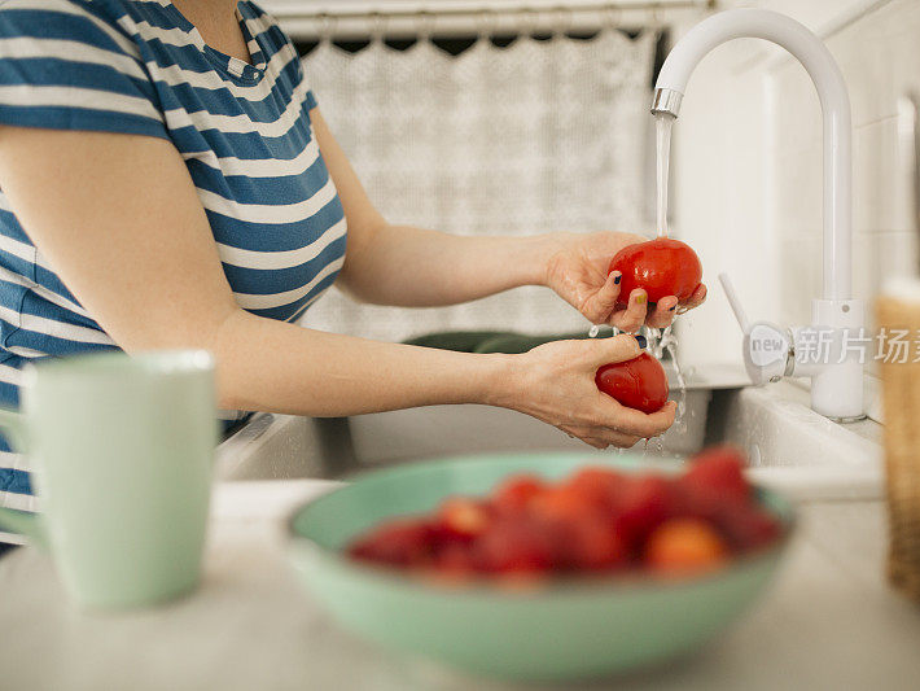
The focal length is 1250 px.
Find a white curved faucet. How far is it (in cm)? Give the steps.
Pixel: (839, 208)
Edges: (749, 9), (846, 418)
Size in pixels = √((846 − 749)² + (418 − 9)²) = 420 px
Actual size ≈ 33.3 cm
Distance from the camera = focal length × actual size / size in pixels = 1250 × 33.3 / 420 = 99.1 cm
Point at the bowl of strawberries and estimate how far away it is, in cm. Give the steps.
Pixel: (544, 556)
Edges: (296, 564), (785, 545)
Size in pixels = √((785 − 296)² + (564 − 545)²) = 489 px
Actual size ≈ 22.5 cm
Distance from the camera = focal length × actual size / size in pixels = 1250 × 22.5 / 489 = 57.5 cm
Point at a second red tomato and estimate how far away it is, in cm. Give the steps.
Pixel: (635, 383)
Edges: (598, 374), (669, 390)
Size in pixels = √((669 − 598)² + (390 − 374)²) = 73 px
Actual size ≈ 5.7 cm
Distance from the camera = focal length × actual size / size in pixels = 1250 × 5.7 / 73 = 97.6 cm
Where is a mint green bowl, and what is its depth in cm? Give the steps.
Pixel: (502, 612)
Edges: (292, 550), (739, 612)
Size in pixels = √((739 − 292)² + (612 − 550)²) = 451 px
Actual size ≈ 20.4 cm
Distance from the camera = focal length × actual size / size in pixels = 1250 × 20.4 / 451 = 56.5 cm
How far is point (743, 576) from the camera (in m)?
0.565
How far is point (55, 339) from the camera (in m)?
0.961
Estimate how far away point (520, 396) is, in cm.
93.9
